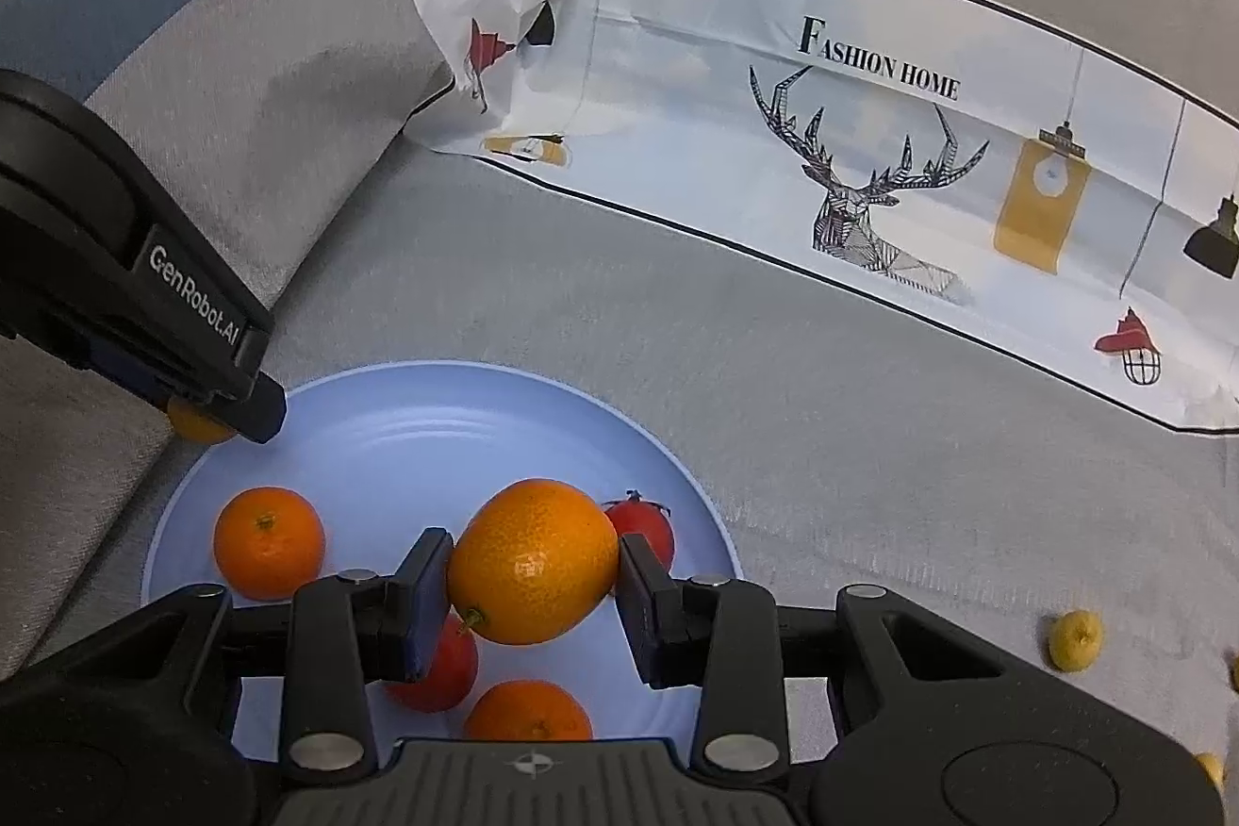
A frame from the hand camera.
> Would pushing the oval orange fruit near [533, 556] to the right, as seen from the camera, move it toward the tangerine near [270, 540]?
no
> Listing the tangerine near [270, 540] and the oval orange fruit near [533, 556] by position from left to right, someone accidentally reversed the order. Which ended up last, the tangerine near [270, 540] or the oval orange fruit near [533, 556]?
the tangerine
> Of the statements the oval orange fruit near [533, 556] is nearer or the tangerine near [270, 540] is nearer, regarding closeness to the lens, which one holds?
the oval orange fruit is nearer
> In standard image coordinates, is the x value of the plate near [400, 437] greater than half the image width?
no
